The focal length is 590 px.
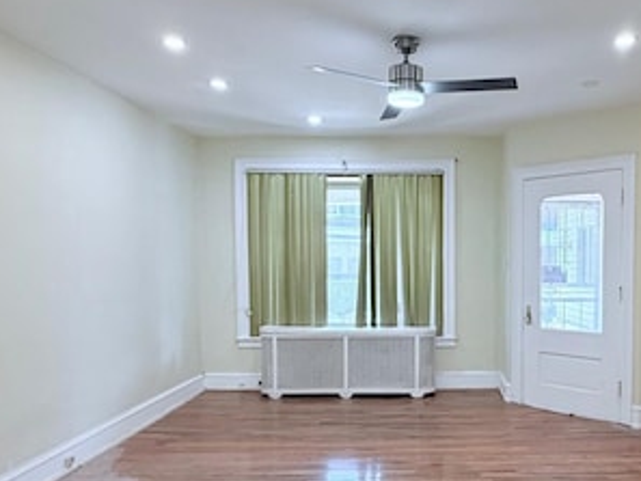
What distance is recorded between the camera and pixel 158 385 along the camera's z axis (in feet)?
17.5

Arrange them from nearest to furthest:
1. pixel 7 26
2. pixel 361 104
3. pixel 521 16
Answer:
pixel 521 16 → pixel 7 26 → pixel 361 104

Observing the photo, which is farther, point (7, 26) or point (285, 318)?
point (285, 318)

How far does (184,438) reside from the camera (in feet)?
15.2

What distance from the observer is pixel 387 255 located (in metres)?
5.94

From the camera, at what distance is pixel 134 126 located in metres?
5.06

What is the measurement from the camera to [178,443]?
14.9 ft

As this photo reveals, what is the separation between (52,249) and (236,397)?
254 cm

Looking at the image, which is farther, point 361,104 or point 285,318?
point 285,318

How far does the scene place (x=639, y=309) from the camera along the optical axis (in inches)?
166

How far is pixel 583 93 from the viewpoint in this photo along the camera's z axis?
4169 mm

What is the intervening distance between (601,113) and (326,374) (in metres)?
3.46

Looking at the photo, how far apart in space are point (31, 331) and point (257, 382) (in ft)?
9.14

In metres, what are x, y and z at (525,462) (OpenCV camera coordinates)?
(1.36, 1.47, 3.62)

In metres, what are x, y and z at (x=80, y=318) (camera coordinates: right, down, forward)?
(-1.51, 0.53, 4.21)

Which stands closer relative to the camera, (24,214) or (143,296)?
(24,214)

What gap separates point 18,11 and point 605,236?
4064mm

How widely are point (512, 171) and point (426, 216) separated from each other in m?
1.00

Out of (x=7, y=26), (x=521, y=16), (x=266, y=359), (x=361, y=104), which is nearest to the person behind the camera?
(x=521, y=16)

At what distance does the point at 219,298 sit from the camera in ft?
20.6

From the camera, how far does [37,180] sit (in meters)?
3.87

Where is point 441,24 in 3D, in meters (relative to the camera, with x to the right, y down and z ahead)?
(0.64, -1.09, 3.03)

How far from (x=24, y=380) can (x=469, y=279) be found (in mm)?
3822
